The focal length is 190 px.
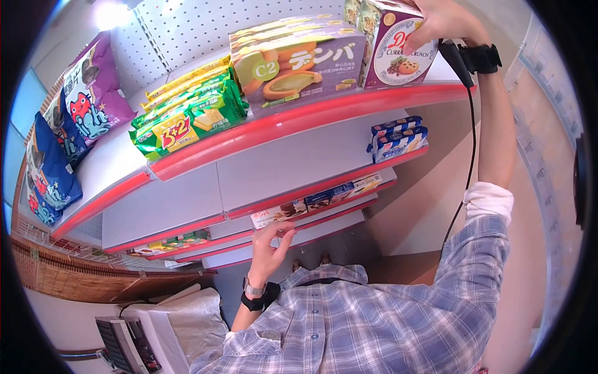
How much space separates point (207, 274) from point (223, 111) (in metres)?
1.673

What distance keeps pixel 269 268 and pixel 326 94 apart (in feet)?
1.064

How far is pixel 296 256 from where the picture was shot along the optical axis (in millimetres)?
1495

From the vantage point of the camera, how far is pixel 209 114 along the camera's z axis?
0.196 metres

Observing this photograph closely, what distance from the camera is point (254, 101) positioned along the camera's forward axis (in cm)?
20.6

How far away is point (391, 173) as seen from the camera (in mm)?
791

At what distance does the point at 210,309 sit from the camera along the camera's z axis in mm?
1077

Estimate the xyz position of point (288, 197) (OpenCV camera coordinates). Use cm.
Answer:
(-2.1, 4.3, 53.2)

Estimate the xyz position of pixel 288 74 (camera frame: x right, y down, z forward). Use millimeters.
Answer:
(-8, -117, 186)

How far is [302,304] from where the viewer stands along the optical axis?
31.8 centimetres

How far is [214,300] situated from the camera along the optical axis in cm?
113.1

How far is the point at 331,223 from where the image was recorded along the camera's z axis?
139.8cm

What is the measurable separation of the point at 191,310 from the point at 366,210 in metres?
1.469

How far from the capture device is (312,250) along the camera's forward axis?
4.855 feet

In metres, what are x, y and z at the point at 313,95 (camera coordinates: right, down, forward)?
(0.022, -0.110, 0.227)
